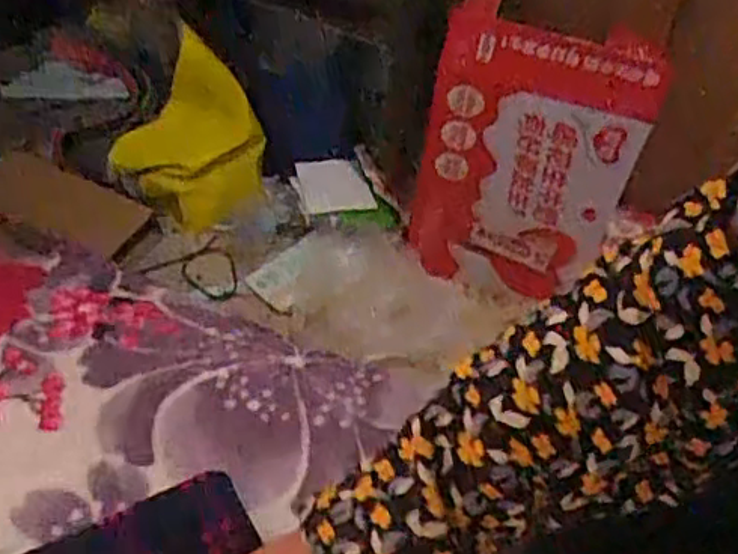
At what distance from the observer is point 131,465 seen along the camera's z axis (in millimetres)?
489

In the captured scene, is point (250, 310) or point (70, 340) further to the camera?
point (250, 310)

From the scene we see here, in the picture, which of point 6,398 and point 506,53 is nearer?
point 6,398

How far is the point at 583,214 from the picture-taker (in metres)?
0.98

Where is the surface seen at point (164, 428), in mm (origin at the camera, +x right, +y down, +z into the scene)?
(-122, 90, 501)

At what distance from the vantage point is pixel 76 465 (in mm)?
481

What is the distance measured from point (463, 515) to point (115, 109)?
0.91 m

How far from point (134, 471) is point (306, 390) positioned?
0.11m

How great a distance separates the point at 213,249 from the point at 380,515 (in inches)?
30.62

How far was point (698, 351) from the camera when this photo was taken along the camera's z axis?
0.31 meters

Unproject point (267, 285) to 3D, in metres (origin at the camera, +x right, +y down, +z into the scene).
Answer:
(-0.131, 0.011, 1.086)

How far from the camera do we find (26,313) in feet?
1.79

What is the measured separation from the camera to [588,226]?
39.39 inches

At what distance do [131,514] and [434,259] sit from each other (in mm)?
705

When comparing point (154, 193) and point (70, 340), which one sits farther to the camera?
point (154, 193)

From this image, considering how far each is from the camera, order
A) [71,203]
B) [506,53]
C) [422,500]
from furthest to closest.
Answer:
[71,203]
[506,53]
[422,500]

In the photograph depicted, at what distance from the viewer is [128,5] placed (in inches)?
38.21

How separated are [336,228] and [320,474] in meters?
0.61

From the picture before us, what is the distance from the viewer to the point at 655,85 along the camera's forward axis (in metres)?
0.84

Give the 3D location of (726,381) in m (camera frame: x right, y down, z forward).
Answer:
(0.136, 0.040, 0.318)

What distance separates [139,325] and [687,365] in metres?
0.37

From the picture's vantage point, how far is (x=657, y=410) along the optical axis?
334mm

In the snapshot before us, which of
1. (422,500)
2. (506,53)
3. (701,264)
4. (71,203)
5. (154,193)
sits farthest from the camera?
(154,193)
